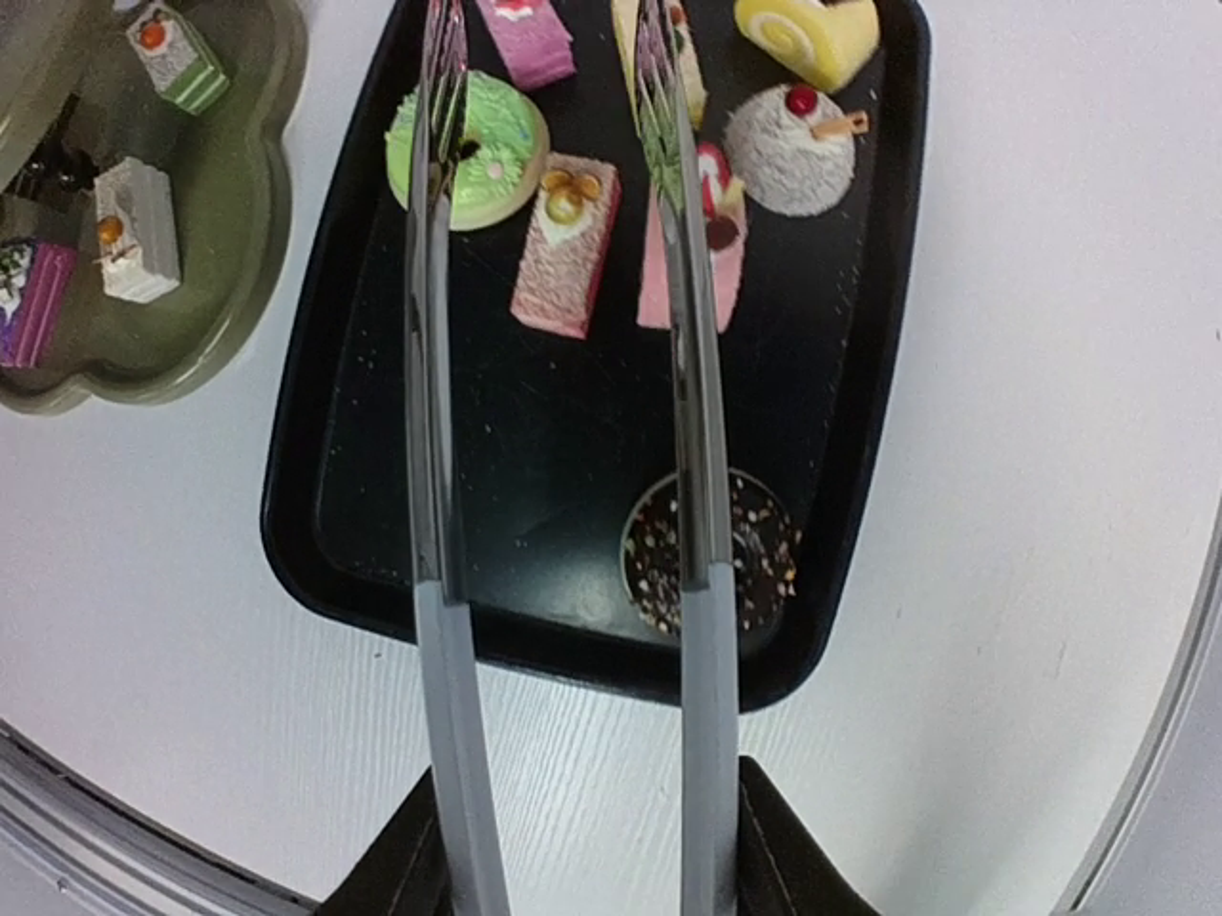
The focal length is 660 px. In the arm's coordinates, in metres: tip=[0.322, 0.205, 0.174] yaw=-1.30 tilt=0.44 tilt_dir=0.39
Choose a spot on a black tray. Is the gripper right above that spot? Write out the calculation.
Black tray: at (562, 420)
Spot straight below the gripper: (619, 575)
Offset right in the picture ≈ -0.022 m
Offset up in the picture ≈ 0.064 m
Picture right, in the arm's axes = (cos(yaw), sin(yaw)) = (cos(-1.30), sin(-1.30)) = (0.267, -0.964)
Picture up, in the arm's axes = (-sin(yaw), cos(yaw)) = (0.964, 0.267)
Move = offset right × picture right + offset up × picture up = -0.022 × (0.267, -0.964) + 0.064 × (0.964, 0.267) = (0.056, 0.038) m
New position = tip + move = (0.322, 0.205) + (0.056, 0.038) = (0.378, 0.243) m
Distance to move = √(0.056² + 0.038²) = 0.068 m
Lined up (within 0.02 m)? 0.068 ≥ 0.02, so no
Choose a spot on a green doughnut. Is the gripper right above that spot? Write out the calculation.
Green doughnut: at (506, 128)
Spot straight below the gripper: (619, 575)
Offset right in the picture ≈ -0.039 m
Offset up in the picture ≈ 0.178 m
Picture right, in the arm's axes = (cos(yaw), sin(yaw)) = (cos(-1.30), sin(-1.30)) = (0.267, -0.964)
Picture up, in the arm's axes = (-sin(yaw), cos(yaw)) = (0.964, 0.267)
Move = offset right × picture right + offset up × picture up = -0.039 × (0.267, -0.964) + 0.178 × (0.964, 0.267) = (0.161, 0.085) m
New position = tip + move = (0.322, 0.205) + (0.161, 0.085) = (0.483, 0.290) m
Distance to move = √(0.161² + 0.085²) = 0.182 m
Lined up (within 0.02 m)? 0.182 ≥ 0.02, so no
